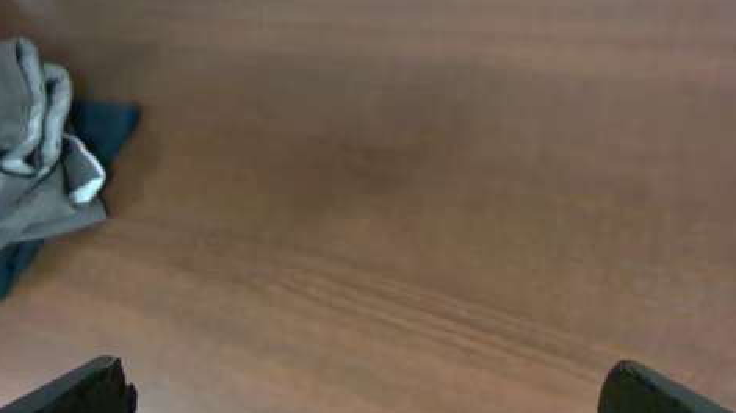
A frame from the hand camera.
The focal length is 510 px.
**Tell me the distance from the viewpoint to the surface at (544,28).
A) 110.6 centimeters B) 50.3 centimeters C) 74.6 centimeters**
B) 50.3 centimeters

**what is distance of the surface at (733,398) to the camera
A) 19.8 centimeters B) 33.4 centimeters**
B) 33.4 centimeters

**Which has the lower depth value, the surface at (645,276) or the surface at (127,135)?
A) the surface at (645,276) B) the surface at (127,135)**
A) the surface at (645,276)

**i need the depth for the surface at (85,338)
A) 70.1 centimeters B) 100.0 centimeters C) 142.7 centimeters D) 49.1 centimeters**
D) 49.1 centimeters

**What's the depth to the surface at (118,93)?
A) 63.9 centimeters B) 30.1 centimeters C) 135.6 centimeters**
A) 63.9 centimeters

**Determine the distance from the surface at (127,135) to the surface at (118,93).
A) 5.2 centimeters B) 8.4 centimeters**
B) 8.4 centimeters

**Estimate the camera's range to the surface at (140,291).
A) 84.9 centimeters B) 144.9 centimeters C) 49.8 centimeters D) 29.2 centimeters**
C) 49.8 centimeters

